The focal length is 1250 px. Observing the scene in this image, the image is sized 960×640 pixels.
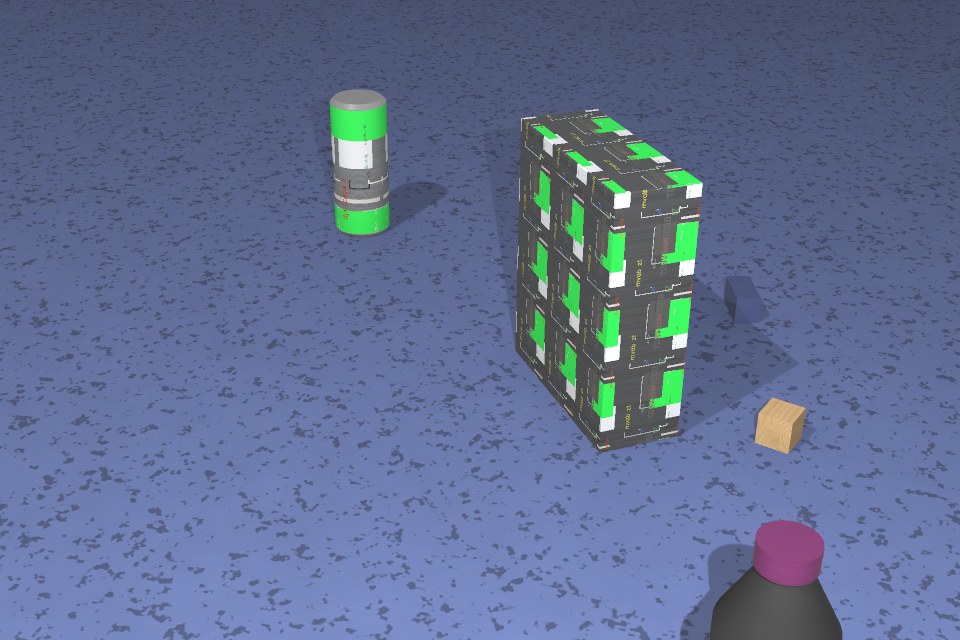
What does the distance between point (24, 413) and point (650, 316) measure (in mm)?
468

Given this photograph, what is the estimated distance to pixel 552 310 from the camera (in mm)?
934

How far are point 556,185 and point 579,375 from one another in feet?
0.45

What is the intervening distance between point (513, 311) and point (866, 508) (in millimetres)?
362

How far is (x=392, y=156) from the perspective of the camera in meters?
1.42

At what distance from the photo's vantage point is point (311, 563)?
2.575ft

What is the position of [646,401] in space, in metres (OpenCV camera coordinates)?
(0.118, 0.058, 0.889)

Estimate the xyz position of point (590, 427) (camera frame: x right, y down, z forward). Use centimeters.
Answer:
(7.9, 7.7, 90.2)

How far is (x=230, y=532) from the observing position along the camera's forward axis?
0.81 meters

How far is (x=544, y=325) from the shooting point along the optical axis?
0.95 m

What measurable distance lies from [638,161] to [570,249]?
79 mm

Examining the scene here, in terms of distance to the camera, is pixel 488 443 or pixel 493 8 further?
pixel 493 8

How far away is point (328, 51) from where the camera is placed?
1780 millimetres

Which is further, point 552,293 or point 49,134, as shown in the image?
point 49,134

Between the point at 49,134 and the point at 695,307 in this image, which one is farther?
the point at 49,134

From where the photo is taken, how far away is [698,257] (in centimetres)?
118.6

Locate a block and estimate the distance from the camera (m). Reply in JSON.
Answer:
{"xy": [742, 299], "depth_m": 1.060}

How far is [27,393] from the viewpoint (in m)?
0.96

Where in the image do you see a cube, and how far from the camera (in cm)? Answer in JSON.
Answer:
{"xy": [780, 425], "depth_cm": 89.1}
